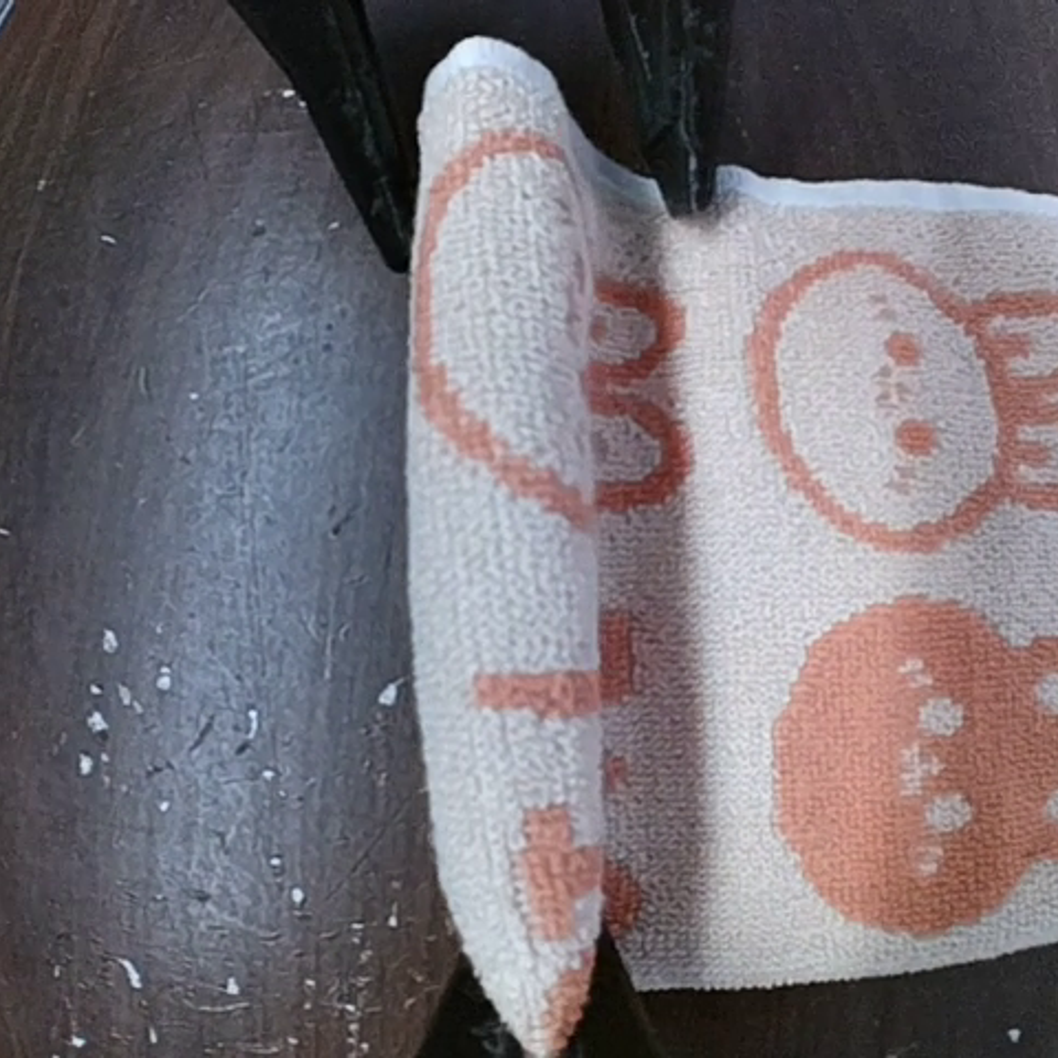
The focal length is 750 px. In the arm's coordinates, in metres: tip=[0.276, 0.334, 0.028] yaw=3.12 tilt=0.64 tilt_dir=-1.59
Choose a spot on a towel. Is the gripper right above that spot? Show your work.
Towel: at (814, 486)
Going straight down, the gripper lands at: (541, 897)
Offset right in the picture ≈ 0.043 m
Offset up in the picture ≈ 0.062 m
Picture right, in the arm's axes = (cos(yaw), sin(yaw)) = (cos(3.12), sin(3.12)) = (-1.000, 0.022)
Picture up, in the arm's axes = (-sin(yaw), cos(yaw)) = (-0.022, -1.000)
Move = offset right × picture right + offset up × picture up = 0.043 × (-1.000, 0.022) + 0.062 × (-0.022, -1.000) = (-0.044, -0.061) m
Target = tip + move = (0.276, 0.334) + (-0.044, -0.061) = (0.232, 0.273) m
Distance to move = √((-0.044)² + (-0.061)²) = 0.075 m
Lined up (within 0.02 m)? 0.075 ≥ 0.02, so no
